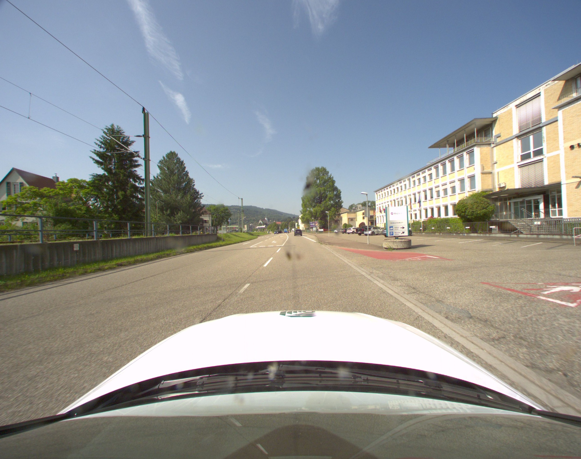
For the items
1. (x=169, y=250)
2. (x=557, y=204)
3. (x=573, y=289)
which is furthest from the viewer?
(x=557, y=204)

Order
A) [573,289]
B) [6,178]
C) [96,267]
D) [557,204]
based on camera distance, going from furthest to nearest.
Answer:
[6,178], [557,204], [96,267], [573,289]

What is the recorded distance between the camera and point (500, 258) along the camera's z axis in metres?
9.12

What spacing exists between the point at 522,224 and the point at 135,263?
32115 mm

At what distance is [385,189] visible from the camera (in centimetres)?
5628

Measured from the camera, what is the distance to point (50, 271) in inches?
310

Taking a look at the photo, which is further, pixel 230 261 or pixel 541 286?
pixel 230 261

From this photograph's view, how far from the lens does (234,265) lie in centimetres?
958

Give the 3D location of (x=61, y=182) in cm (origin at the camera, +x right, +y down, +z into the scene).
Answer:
(-3379, -660, 3151)

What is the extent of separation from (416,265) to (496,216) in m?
25.6

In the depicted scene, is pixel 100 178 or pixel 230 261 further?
pixel 100 178

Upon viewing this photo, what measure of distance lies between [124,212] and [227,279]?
36913mm

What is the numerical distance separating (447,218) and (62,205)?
5370cm

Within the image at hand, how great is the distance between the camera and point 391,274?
7.10m

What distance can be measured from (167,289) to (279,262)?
5134 millimetres

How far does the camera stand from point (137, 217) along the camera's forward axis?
3509 centimetres

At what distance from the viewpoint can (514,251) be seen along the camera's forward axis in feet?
35.9

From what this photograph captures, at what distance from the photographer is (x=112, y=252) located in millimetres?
11249

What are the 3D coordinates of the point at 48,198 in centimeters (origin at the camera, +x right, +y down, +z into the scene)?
(-3361, -407, 2974)

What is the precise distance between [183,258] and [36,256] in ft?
19.5

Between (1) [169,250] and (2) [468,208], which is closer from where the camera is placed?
(1) [169,250]

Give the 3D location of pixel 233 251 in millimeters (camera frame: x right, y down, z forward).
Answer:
(-4710, 1795, 16833)

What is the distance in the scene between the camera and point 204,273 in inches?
310
